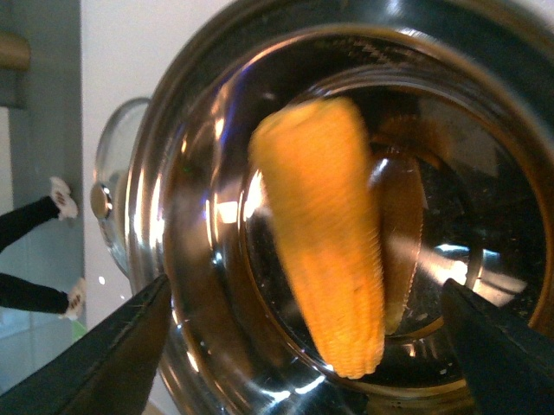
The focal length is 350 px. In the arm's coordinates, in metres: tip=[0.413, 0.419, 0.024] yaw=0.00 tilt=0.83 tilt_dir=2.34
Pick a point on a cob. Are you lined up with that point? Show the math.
Cob: at (325, 258)
Going straight down, the gripper lands at: (415, 259)
Error right in the image ≈ -0.022 m
Error up in the image ≈ 0.003 m
Image right, in the arm's axes = (cos(yaw), sin(yaw)) = (cos(0.00), sin(0.00)) = (1.000, 0.000)
Image up, in the arm's axes = (-sin(yaw), cos(yaw)) = (0.000, 1.000)
Move = error right × image right + error up × image up = -0.022 × (1.000, 0.000) + 0.003 × (0.000, 1.000) = (-0.022, 0.003) m
New position = tip + move = (0.413, 0.419) + (-0.022, 0.003) = (0.391, 0.422) m
Distance to move = √((-0.022)² + 0.003²) = 0.022 m
Lined up (within 0.02 m)? 0.022 ≥ 0.02, so no
